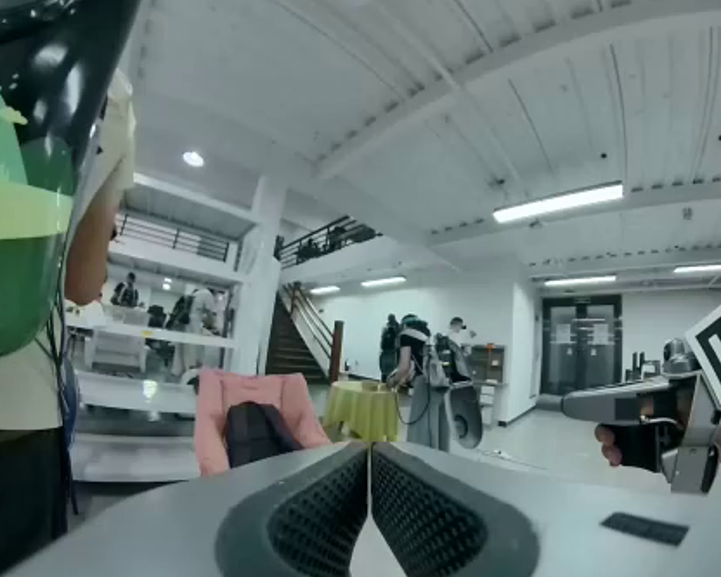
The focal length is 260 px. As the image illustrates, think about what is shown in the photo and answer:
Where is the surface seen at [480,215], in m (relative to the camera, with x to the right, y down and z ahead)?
(1.538, -0.957, 3.162)

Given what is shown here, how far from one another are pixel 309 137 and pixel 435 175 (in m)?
1.306

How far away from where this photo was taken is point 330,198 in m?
2.816

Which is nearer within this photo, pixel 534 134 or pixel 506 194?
pixel 534 134

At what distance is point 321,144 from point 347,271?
3450mm

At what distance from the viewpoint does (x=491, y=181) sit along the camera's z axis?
248.6cm

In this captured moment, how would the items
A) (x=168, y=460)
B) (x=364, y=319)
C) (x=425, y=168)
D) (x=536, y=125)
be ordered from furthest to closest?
(x=364, y=319) > (x=425, y=168) > (x=536, y=125) > (x=168, y=460)

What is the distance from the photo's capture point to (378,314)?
5.678 meters

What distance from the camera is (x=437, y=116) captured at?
1.853 meters

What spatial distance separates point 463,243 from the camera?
12.977 feet

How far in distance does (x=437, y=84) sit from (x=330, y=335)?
191.00 inches

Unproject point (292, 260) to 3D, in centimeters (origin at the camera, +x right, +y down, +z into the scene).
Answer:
(-198.6, -82.2, 749.5)

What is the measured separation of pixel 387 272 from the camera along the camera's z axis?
5.612 meters

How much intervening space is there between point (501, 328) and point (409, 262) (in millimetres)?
2087

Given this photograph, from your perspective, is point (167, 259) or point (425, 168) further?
point (425, 168)

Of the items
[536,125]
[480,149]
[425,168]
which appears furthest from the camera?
[425,168]

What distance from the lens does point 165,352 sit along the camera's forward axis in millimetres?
3658

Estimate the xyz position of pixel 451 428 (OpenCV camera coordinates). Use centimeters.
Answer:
(65.4, 100.0, 165.5)

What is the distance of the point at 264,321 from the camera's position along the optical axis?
404.6 centimetres

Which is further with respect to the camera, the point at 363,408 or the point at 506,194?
the point at 506,194

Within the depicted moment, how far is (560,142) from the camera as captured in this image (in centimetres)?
177.2

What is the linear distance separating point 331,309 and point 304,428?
17.672 ft

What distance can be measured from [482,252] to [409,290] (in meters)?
1.650
